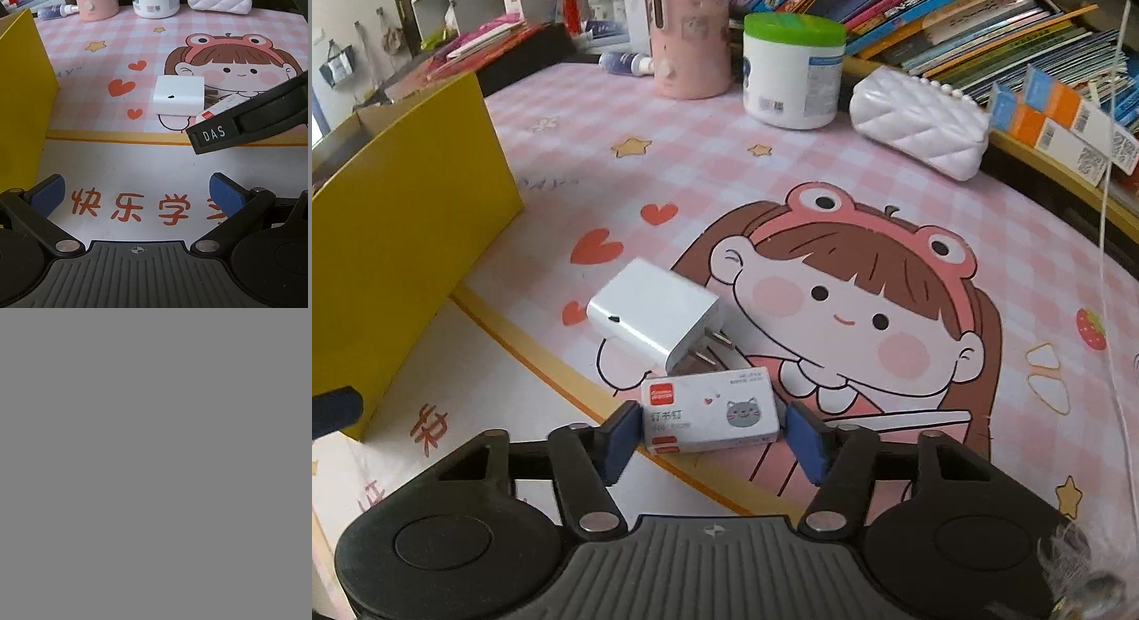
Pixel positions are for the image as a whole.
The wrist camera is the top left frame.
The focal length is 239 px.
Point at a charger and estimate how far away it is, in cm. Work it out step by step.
Position in the image: (178, 95)
Endpoints: (152, 95), (204, 97)
Apparent size = sqrt((204 - 152)**2 + (97 - 95)**2) = 52 px
Actual size ~ 5.1 cm
Depth = focal length * actual size / apparent size = 239 * 5.1 / 52 = 23.4 cm
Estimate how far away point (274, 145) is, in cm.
20.4
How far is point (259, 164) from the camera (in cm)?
19.4
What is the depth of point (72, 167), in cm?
22.0
